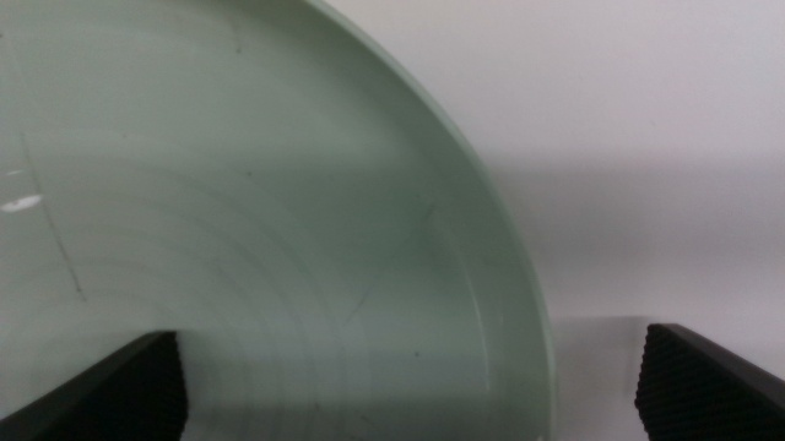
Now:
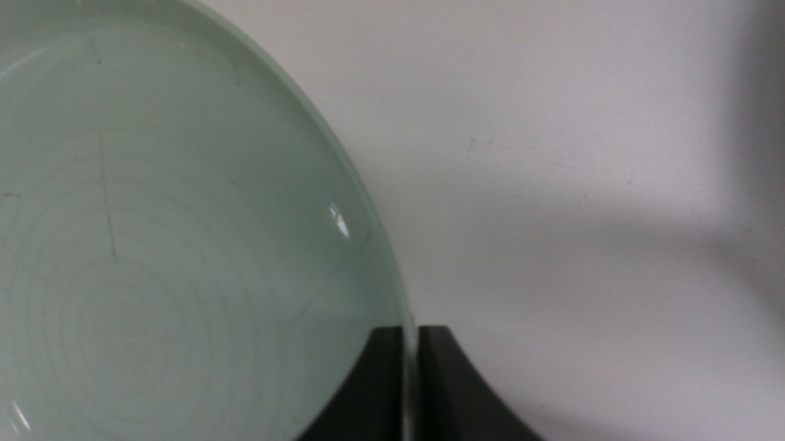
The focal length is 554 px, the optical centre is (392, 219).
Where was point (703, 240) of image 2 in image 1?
out of view
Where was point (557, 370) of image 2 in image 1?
out of view
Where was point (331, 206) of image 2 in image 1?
moved
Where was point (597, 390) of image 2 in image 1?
out of view
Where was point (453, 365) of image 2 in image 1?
on the gripper
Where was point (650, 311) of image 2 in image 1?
out of view
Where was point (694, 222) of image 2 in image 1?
out of view
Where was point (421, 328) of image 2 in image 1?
on the gripper
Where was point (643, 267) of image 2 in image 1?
out of view
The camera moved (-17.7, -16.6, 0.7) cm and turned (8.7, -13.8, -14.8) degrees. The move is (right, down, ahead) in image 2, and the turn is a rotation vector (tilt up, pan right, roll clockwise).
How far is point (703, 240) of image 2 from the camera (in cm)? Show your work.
In image 1: out of view, so can't triangulate
Depth ~ 13.9 cm
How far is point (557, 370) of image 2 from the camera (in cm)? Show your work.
In image 1: out of view, so can't triangulate
Depth ~ 14.8 cm
